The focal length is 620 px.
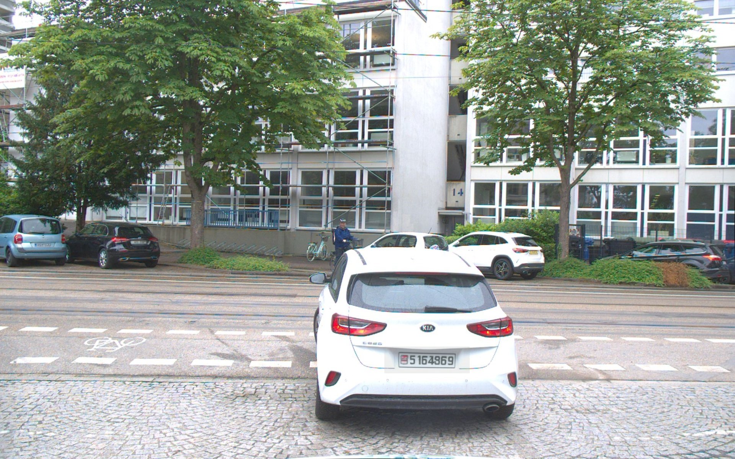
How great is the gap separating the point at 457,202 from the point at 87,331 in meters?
28.6

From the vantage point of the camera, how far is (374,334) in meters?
4.92

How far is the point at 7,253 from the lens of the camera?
65.1 feet

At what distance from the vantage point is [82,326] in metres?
9.47

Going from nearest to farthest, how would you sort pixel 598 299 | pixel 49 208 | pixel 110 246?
pixel 598 299, pixel 110 246, pixel 49 208

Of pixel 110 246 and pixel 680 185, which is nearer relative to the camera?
pixel 110 246

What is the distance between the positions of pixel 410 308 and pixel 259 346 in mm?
4011

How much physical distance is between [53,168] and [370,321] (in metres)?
23.2

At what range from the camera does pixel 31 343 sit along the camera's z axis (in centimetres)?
835

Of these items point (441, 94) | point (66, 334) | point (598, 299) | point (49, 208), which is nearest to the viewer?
point (66, 334)

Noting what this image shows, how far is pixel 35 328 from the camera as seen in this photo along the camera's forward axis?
914 cm

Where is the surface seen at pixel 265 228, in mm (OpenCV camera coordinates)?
(-5619, 130, 32011)

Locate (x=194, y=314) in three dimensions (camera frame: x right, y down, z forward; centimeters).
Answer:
(-312, 148, 1078)

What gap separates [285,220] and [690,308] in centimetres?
2168

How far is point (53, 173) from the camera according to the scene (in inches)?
969

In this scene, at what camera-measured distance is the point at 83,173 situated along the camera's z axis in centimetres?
2595

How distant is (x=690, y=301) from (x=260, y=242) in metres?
20.0

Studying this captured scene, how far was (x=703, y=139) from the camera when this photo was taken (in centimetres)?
3600

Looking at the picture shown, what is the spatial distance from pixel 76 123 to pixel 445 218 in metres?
20.8

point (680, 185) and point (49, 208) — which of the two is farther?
point (680, 185)

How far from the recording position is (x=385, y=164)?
2945cm

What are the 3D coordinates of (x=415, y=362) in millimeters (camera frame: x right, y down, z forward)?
(327, 1016, 4829)

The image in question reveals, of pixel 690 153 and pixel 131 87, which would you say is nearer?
pixel 131 87
